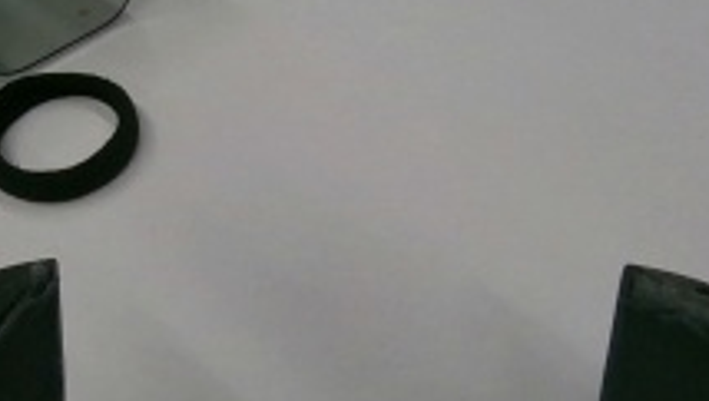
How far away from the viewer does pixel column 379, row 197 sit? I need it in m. That's 0.181 meters.
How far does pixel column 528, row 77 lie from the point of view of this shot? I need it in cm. About 21.7 centimeters.
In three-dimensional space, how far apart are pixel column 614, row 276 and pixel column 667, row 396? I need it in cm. Around 8.4 centimeters, point to point.
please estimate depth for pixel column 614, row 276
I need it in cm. That's 16.8 centimeters.
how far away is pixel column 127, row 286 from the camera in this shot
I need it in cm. Close to 15.9 centimeters.
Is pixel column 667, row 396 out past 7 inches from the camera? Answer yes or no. No
